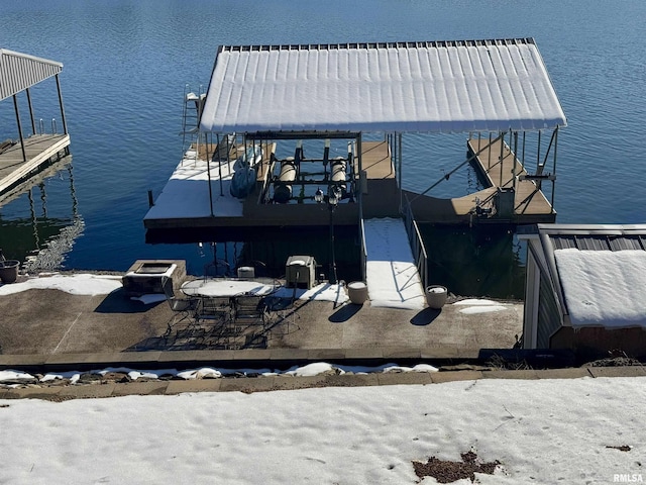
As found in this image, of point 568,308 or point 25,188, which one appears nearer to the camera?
point 568,308

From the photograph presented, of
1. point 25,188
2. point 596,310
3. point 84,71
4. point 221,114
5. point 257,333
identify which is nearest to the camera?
point 596,310

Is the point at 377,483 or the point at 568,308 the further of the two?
the point at 568,308

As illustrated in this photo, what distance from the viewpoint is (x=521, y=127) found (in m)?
26.7

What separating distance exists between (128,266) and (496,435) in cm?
1951

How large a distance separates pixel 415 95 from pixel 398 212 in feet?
14.3

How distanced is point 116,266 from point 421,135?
73.9 ft

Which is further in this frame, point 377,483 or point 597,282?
point 597,282

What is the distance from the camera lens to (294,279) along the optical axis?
19219 millimetres

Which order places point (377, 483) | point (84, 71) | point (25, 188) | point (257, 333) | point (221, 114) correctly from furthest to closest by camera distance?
1. point (84, 71)
2. point (25, 188)
3. point (221, 114)
4. point (257, 333)
5. point (377, 483)

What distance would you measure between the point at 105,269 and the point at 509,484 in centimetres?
2045

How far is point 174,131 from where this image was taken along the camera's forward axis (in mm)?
45375

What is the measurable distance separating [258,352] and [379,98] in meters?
16.6

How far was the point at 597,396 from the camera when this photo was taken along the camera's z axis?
10.4 m

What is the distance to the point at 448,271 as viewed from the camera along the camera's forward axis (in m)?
26.3

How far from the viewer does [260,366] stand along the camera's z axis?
13789mm

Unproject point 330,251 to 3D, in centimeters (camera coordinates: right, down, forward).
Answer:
(27, 30, 2761)

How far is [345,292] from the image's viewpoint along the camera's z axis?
760 inches

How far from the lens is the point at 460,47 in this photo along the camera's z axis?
30.7 metres

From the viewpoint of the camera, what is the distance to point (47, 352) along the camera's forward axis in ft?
52.8

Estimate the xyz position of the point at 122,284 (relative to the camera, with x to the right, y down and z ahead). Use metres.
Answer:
(-4.96, 1.04, 19.41)

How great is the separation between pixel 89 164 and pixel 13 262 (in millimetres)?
19658

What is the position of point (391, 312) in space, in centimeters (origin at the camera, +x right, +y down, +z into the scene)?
(156, 161, 1798)
